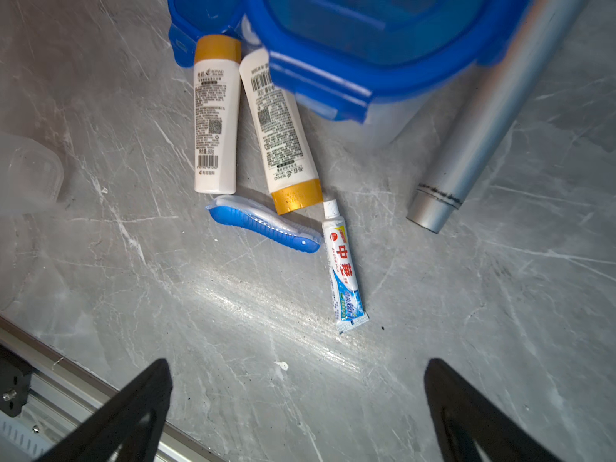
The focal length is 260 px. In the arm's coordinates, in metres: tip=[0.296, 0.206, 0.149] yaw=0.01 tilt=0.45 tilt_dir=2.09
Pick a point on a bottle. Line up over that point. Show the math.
Bottle: at (219, 49)
Going straight down, the gripper lands at: (332, 279)
Gap right in the picture ~ -0.093 m
Gap up in the picture ~ 0.175 m
Picture right, in the arm's axes = (cos(yaw), sin(yaw)) = (cos(0.01), sin(0.01)) = (1.000, 0.010)
Picture up, in the arm's axes = (-sin(yaw), cos(yaw)) = (-0.010, 1.000)
Move = gap right * picture right + gap up * picture up = -0.093 * (1.000, 0.010) + 0.175 * (-0.010, 1.000) = (-0.095, 0.174) m
Target = tip + move = (0.296, 0.206) + (-0.095, 0.174) = (0.201, 0.380) m
Distance to move = sqrt((-0.095)**2 + 0.174**2) = 0.198 m
Lined up to begin with (within 0.02 m)? 0.198 >= 0.02, so no
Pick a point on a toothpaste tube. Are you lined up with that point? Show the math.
Toothpaste tube: at (350, 313)
Going straight down, the gripper lands at: (332, 279)
Gap right in the picture ~ 0.015 m
Gap up in the picture ~ -0.026 m
Picture right, in the arm's axes = (cos(yaw), sin(yaw)) = (cos(0.01), sin(0.01)) = (1.000, 0.010)
Picture up, in the arm's axes = (-sin(yaw), cos(yaw)) = (-0.010, 1.000)
Move = gap right * picture right + gap up * picture up = 0.015 * (1.000, 0.010) + (-0.026) * (-0.010, 1.000) = (0.015, -0.026) m
Target = tip + move = (0.296, 0.206) + (0.015, -0.026) = (0.311, 0.180) m
Distance to move = sqrt(0.015**2 + (-0.026)**2) = 0.030 m
Lined up (within 0.02 m)? 0.030 >= 0.02, so no
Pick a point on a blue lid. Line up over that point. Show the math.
Blue lid: at (352, 52)
Going straight down, the gripper lands at: (332, 279)
Gap right in the picture ~ 0.018 m
Gap up in the picture ~ 0.097 m
Picture right, in the arm's axes = (cos(yaw), sin(yaw)) = (cos(0.01), sin(0.01)) = (1.000, 0.010)
Picture up, in the arm's axes = (-sin(yaw), cos(yaw)) = (-0.010, 1.000)
Move = gap right * picture right + gap up * picture up = 0.018 * (1.000, 0.010) + 0.097 * (-0.010, 1.000) = (0.017, 0.097) m
Target = tip + move = (0.296, 0.206) + (0.017, 0.097) = (0.313, 0.303) m
Distance to move = sqrt(0.017**2 + 0.097**2) = 0.098 m
Lined up to begin with (within 0.02 m)? 0.098 >= 0.02, so no
